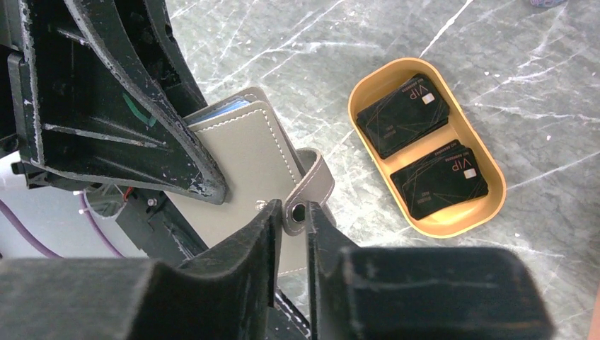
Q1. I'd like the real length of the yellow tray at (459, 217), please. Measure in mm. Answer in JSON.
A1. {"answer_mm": 191}

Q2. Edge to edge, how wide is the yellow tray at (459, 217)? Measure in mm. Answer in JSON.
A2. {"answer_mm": 106}

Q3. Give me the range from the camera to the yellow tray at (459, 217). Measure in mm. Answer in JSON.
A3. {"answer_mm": 337}

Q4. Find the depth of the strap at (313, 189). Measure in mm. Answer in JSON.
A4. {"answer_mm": 158}

